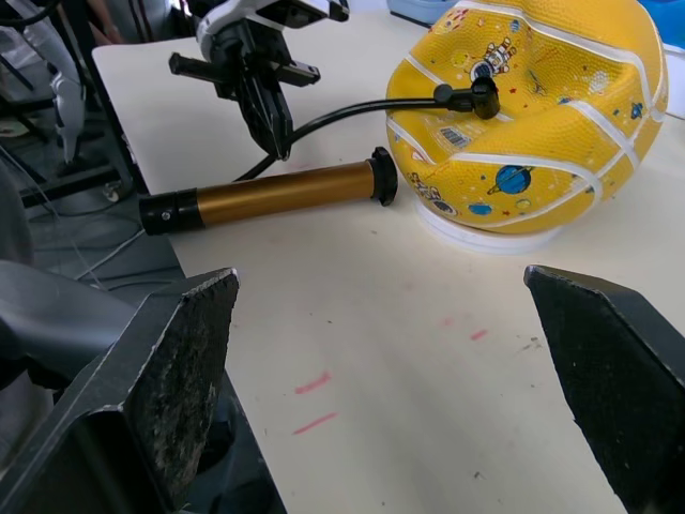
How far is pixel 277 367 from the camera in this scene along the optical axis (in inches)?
9.12

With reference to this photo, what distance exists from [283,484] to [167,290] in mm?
146

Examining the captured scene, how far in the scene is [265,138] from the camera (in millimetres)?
318

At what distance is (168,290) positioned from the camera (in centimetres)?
7.8

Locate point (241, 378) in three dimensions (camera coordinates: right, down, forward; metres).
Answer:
(-0.054, 0.068, 0.227)

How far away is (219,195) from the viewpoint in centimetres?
30.9

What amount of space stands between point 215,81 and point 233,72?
0.016 meters

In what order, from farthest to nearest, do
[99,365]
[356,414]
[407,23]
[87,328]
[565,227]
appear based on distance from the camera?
[407,23] → [87,328] → [565,227] → [356,414] → [99,365]

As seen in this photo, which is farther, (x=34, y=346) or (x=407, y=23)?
(x=407, y=23)

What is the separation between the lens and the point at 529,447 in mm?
195

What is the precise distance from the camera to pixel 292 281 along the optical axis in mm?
281

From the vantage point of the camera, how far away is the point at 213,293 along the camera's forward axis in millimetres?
87

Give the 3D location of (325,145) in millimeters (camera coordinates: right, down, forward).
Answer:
(-15, -104, 411)

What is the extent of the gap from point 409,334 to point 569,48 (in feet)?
0.601

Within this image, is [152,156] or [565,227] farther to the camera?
[152,156]

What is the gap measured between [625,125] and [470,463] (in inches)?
7.19

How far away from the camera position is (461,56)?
0.292m

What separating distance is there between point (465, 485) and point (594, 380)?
0.440ft

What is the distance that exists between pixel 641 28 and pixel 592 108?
0.159 ft

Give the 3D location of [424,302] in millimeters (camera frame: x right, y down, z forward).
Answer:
(52, 31, 264)

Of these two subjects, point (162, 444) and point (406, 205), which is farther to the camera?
point (406, 205)

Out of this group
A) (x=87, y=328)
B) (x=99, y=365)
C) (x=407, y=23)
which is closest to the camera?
(x=99, y=365)

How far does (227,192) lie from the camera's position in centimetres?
31.1
